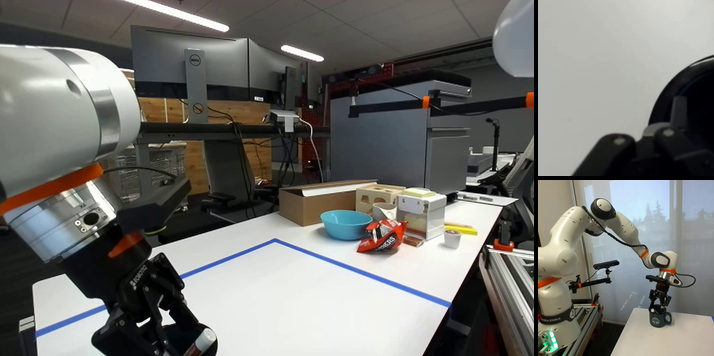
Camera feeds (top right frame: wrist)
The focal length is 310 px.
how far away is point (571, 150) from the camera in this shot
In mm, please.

Around 269 mm.

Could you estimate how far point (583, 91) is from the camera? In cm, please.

The depth is 27.6 cm.

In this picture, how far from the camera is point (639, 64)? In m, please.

Approximately 0.269 m.

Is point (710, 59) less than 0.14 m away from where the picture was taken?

nope

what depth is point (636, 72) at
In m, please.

The camera is 0.269 m from point (636, 72).

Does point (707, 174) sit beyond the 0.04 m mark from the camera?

yep

